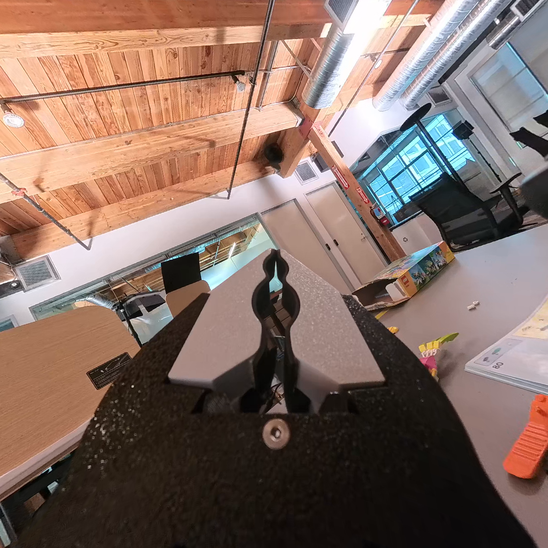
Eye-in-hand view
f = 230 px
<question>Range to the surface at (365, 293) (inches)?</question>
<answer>around 28.5in</answer>
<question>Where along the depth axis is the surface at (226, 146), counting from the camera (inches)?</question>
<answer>around 154.6in</answer>
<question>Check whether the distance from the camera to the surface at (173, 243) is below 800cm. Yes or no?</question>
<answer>yes</answer>
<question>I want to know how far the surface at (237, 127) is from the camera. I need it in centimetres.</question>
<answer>around 331.9cm</answer>
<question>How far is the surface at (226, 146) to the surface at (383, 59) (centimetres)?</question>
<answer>around 323.5cm</answer>
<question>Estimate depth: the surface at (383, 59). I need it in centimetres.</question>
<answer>around 410.7cm</answer>
